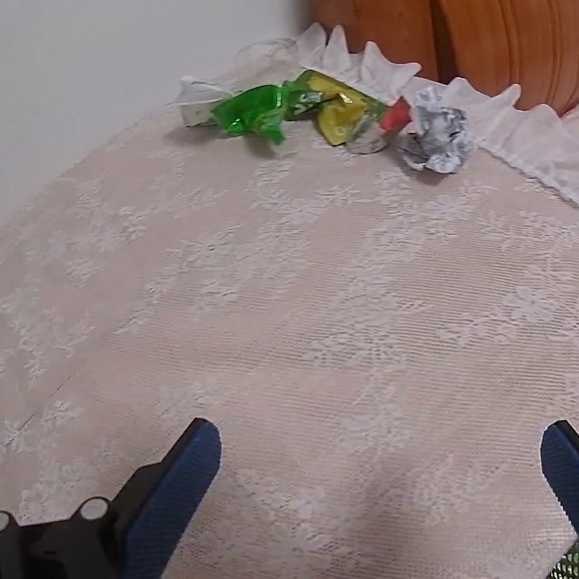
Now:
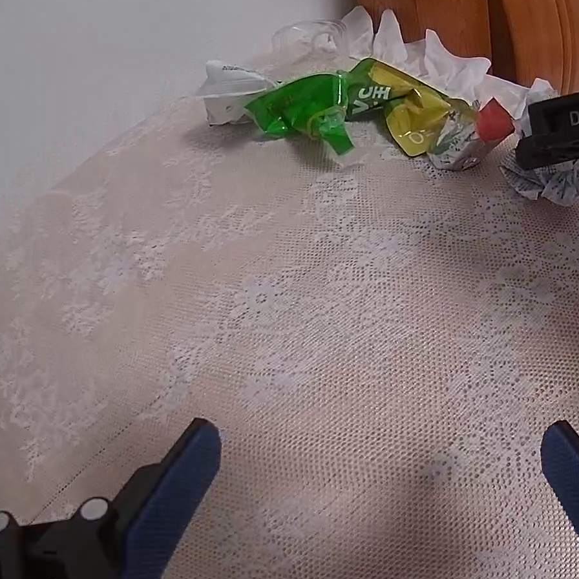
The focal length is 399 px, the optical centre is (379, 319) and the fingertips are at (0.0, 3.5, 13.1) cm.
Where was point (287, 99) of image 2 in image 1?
[242, 105]
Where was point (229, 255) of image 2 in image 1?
[191, 220]
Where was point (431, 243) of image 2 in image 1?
[336, 205]
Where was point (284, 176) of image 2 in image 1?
[238, 163]
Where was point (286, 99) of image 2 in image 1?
[241, 104]
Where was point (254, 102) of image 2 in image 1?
[217, 108]
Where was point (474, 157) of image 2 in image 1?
[380, 142]
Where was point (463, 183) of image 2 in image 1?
[370, 162]
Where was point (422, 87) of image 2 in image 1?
[349, 90]
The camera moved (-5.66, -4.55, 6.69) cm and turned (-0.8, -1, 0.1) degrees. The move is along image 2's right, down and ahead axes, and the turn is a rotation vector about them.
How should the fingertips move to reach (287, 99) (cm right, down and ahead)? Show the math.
In image 1: (242, 105)
Lens distortion: too large to triangulate
Depth: about 25.0 cm
Right of the camera: about -6.6 cm
Down from the camera: about -15.8 cm
Offset = (right, down, depth) - fingertips = (-6.6, -15.8, 25.0) - (0.0, 3.5, 13.1) = (-6.6, -19.3, 11.9) cm
Between the fingers? no
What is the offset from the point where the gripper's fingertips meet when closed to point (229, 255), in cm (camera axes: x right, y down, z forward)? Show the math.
In image 1: (191, 220)
Lens distortion: too large to triangulate
Depth: about 22.4 cm
Right of the camera: about -9.0 cm
Down from the camera: about -3.8 cm
Offset = (right, down, depth) - fingertips = (-9.0, -3.8, 22.4) - (0.0, 3.5, 13.1) = (-9.0, -7.3, 9.3) cm
Between the fingers? no
